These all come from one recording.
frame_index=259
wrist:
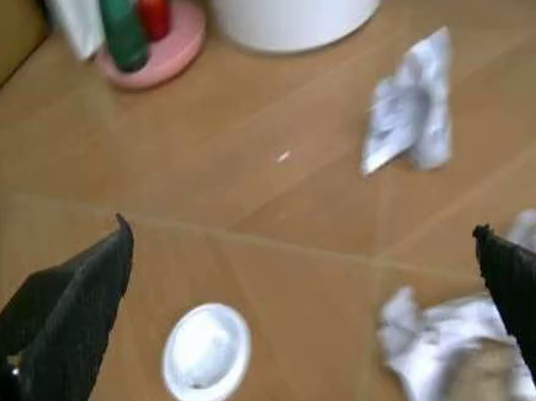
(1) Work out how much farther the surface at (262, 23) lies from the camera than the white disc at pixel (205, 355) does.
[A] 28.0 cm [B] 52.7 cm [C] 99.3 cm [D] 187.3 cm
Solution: [A]
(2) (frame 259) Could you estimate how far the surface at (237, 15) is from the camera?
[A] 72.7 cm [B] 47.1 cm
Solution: [A]
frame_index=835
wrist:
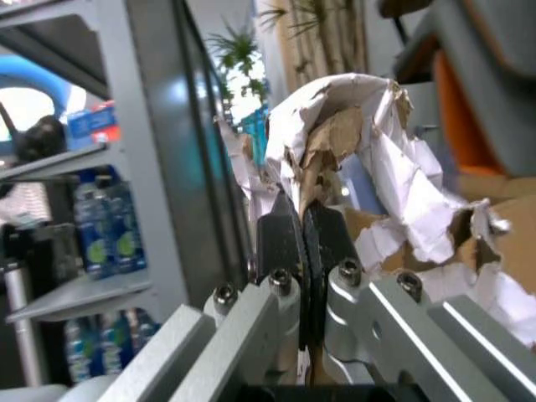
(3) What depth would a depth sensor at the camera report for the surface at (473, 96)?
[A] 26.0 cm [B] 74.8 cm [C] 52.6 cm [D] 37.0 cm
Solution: [B]
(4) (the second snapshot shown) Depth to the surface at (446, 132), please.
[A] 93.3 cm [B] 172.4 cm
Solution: [A]
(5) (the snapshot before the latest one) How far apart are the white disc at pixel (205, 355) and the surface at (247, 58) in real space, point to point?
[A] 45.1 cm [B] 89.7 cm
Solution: [A]
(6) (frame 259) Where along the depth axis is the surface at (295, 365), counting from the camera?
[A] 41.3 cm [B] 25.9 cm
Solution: [A]
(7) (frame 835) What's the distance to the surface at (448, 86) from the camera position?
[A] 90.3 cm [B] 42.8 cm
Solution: [A]
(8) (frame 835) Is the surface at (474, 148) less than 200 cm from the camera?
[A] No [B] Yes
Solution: [B]
